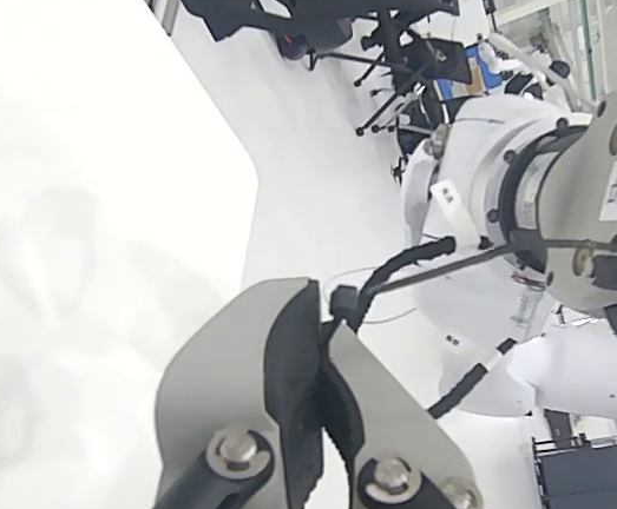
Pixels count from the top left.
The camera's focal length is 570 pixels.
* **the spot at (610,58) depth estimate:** 585.0 centimeters
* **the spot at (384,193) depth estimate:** 407.9 centimeters
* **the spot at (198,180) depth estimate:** 56.8 centimeters
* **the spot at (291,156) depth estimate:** 284.0 centimeters
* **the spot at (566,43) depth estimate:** 582.3 centimeters
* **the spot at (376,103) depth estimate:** 434.1 centimeters
